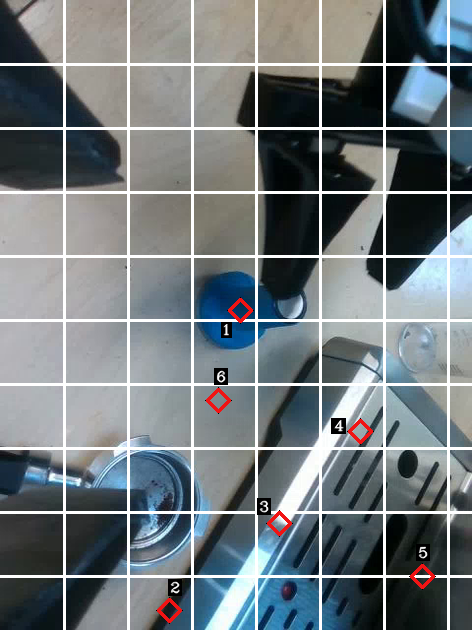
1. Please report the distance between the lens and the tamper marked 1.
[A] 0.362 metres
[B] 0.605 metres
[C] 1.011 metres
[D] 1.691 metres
A
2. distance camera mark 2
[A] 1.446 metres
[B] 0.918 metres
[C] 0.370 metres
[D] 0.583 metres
C
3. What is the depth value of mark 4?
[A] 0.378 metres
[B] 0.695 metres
A
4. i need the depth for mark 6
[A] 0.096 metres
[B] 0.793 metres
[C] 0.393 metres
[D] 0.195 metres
C
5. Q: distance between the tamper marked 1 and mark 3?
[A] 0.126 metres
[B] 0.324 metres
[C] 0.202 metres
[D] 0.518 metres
A
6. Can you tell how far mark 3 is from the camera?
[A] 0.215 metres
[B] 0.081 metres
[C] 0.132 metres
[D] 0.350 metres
D
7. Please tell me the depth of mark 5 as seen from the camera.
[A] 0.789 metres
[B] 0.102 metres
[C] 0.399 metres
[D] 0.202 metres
C
